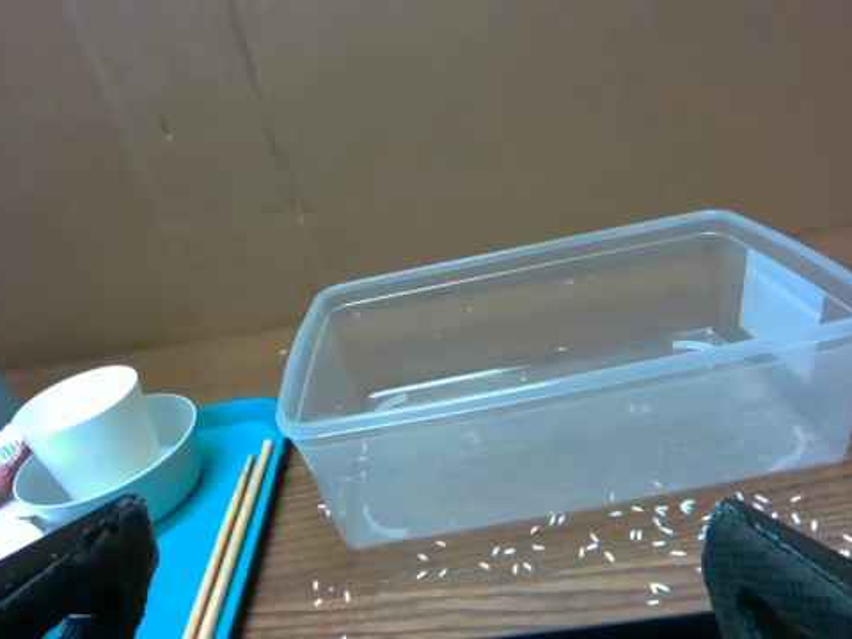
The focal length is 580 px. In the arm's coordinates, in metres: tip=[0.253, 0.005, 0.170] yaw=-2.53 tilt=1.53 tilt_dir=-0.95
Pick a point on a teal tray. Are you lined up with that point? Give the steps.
Teal tray: at (236, 425)
Where the gripper would land if lowered vertically: below the image
Error right in the image ≈ -0.201 m
Error up in the image ≈ 0.317 m
Image right, in the arm's axes = (cos(yaw), sin(yaw)) = (cos(-2.53), sin(-2.53)) = (-0.819, -0.574)
Image up, in the arm's axes = (-sin(yaw), cos(yaw)) = (0.574, -0.819)
Move = error right × image right + error up × image up = -0.201 × (-0.819, -0.574) + 0.317 × (0.574, -0.819) = (0.347, -0.144) m
Target = tip + move = (0.253, 0.005) + (0.347, -0.144) = (0.600, -0.139) m
Length of the move = √(0.347² + (-0.144)²) = 0.376 m
Lined up (within 0.02 m)? 0.376 ≥ 0.02, so no
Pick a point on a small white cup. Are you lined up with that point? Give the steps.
Small white cup: at (86, 426)
Where the gripper would land if lowered vertically: below the image
Error right in the image ≈ -0.237 m
Error up in the image ≈ 0.215 m
Image right, in the arm's axes = (cos(yaw), sin(yaw)) = (cos(-2.53), sin(-2.53)) = (-0.819, -0.574)
Image up, in the arm's axes = (-sin(yaw), cos(yaw)) = (0.574, -0.819)
Move = error right × image right + error up × image up = -0.237 × (-0.819, -0.574) + 0.215 × (0.574, -0.819) = (0.318, -0.040) m
Target = tip + move = (0.253, 0.005) + (0.318, -0.040) = (0.571, -0.035) m
Length of the move = √(0.318² + (-0.040)²) = 0.321 m
Lined up (within 0.02 m)? 0.321 ≥ 0.02, so no
